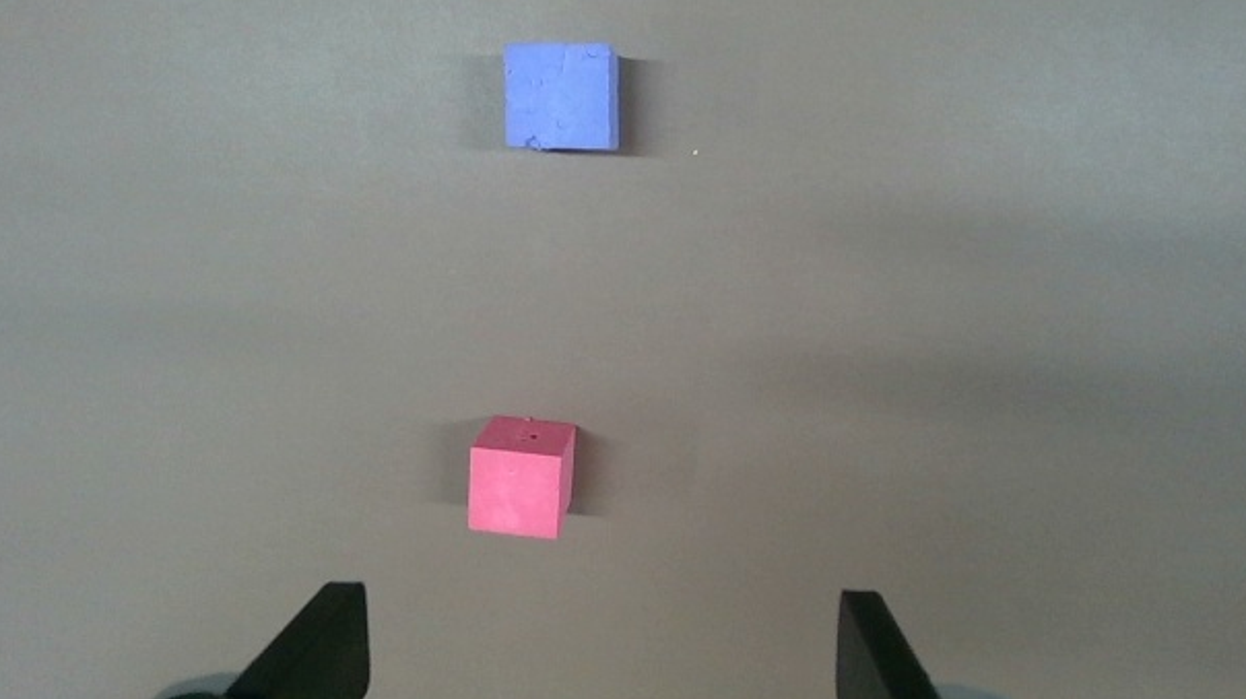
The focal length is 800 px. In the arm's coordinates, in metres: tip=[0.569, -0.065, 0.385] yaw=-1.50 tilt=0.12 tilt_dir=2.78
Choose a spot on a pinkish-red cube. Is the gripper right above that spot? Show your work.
Pinkish-red cube: at (520, 475)
Going straight down, the gripper lands at: (667, 313)
Error right in the image ~ -0.094 m
Error up in the image ~ -0.096 m
Image right, in the arm's axes = (cos(yaw), sin(yaw)) = (cos(-1.50), sin(-1.50)) = (0.071, -0.997)
Image up, in the arm's axes = (-sin(yaw), cos(yaw)) = (0.997, 0.071)
Move = error right * image right + error up * image up = -0.094 * (0.071, -0.997) + (-0.096) * (0.997, 0.071) = (-0.102, 0.087) m
Target = tip + move = (0.569, -0.065) + (-0.102, 0.087) = (0.467, 0.022) m
Distance to move = sqrt((-0.102)**2 + 0.087**2) = 0.134 m
Lined up (within 0.02 m)? 0.134 >= 0.02, so no
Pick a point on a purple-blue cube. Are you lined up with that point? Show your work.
Purple-blue cube: at (558, 97)
Going straight down, the gripper lands at: (667, 313)
Error right in the image ~ -0.059 m
Error up in the image ~ 0.139 m
Image right, in the arm's axes = (cos(yaw), sin(yaw)) = (cos(-1.50), sin(-1.50)) = (0.071, -0.997)
Image up, in the arm's axes = (-sin(yaw), cos(yaw)) = (0.997, 0.071)
Move = error right * image right + error up * image up = -0.059 * (0.071, -0.997) + 0.139 * (0.997, 0.071) = (0.134, 0.069) m
Target = tip + move = (0.569, -0.065) + (0.134, 0.069) = (0.703, 0.004) m
Distance to move = sqrt(0.134**2 + 0.069**2) = 0.151 m
Lined up (within 0.02 m)? 0.151 >= 0.02, so no
